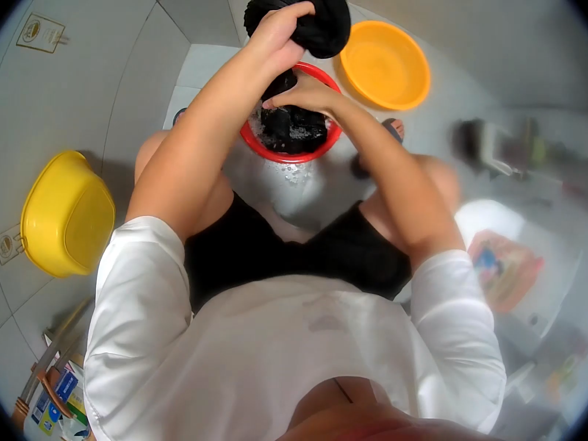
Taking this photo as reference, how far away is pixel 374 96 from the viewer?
70.1 centimetres

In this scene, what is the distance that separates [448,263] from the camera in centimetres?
24.5

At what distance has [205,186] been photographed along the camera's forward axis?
0.273 m

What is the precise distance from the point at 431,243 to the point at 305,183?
0.637 m

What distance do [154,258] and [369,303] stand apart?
11.27 inches

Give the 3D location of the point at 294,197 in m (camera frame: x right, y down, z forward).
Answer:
(0.003, -0.091, 0.888)

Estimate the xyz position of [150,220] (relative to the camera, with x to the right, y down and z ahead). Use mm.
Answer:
(-165, 1, 223)

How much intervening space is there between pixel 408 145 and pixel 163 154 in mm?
986

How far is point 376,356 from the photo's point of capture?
21.6 cm

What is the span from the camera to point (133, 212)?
230 millimetres

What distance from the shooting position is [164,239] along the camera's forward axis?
227 millimetres

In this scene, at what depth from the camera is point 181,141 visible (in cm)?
22.0

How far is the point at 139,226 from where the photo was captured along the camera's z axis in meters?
0.215

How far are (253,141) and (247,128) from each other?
59 mm

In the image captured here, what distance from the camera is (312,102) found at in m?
0.337

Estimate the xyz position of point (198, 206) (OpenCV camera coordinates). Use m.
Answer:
(-0.129, -0.019, 0.287)
